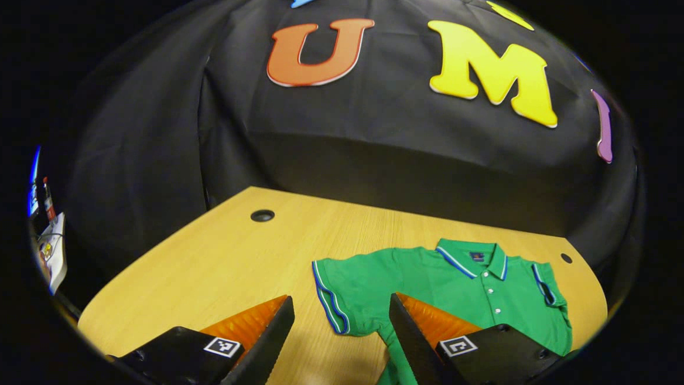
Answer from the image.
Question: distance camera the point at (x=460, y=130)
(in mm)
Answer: About 356 mm from the camera.

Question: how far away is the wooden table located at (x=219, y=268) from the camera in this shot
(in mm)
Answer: The depth is 223 mm.

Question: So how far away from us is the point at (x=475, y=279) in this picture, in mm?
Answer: The depth is 219 mm.

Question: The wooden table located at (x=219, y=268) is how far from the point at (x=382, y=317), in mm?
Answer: That's roughly 246 mm.

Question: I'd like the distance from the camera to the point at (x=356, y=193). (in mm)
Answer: The point at (x=356, y=193) sits about 495 mm away.

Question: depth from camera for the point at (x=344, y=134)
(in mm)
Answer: About 441 mm.

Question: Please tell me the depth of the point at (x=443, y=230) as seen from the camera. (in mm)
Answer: About 385 mm from the camera.

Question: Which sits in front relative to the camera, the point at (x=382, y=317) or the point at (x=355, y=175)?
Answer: The point at (x=382, y=317) is closer to the camera.

